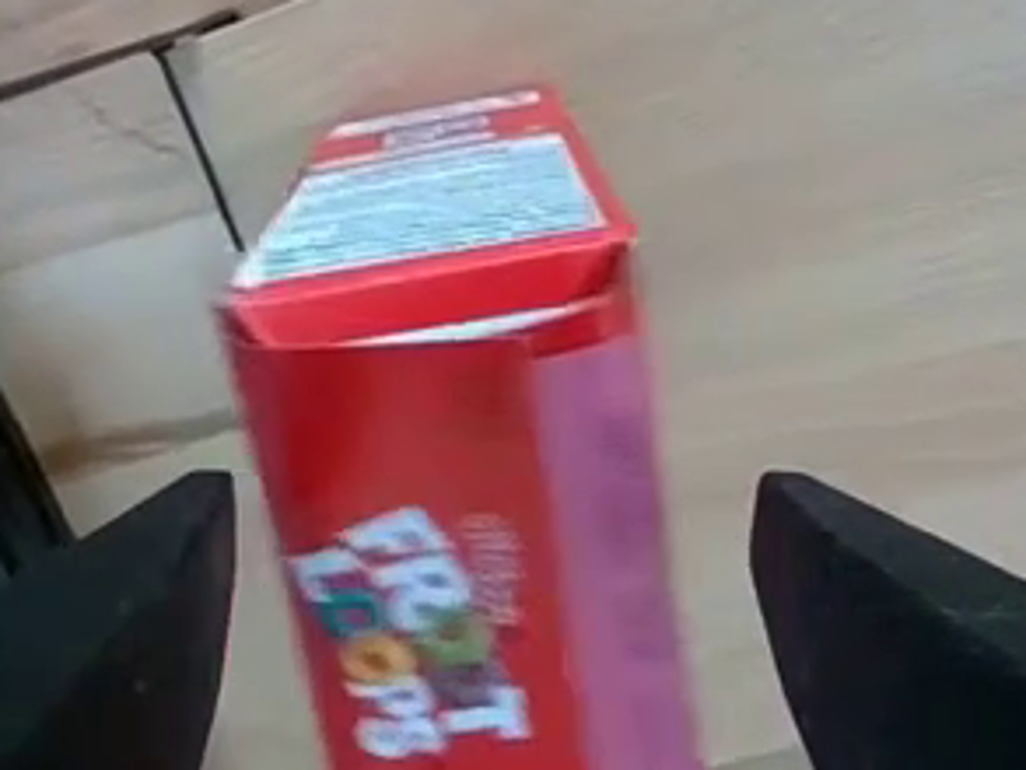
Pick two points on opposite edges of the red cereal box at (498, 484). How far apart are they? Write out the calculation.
Physical size ≈ 3.7 cm
Edge pixels: (270, 515), (655, 463)
Size in the image = sqrt((655 - 270)^2 + (515 - 463)^2) = 388 px
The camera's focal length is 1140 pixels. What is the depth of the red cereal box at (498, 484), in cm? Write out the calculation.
Distance = focal length * physical size / size in the image = 1140 * 3.7 / 388 = 10.9 cm
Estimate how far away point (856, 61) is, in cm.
21.9
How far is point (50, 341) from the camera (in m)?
0.294
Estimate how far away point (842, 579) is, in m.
0.088
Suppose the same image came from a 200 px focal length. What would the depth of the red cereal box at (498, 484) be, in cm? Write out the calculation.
Distance = focal length * physical size / size in the image = 200 * 3.7 / 388 = 1.9 cm
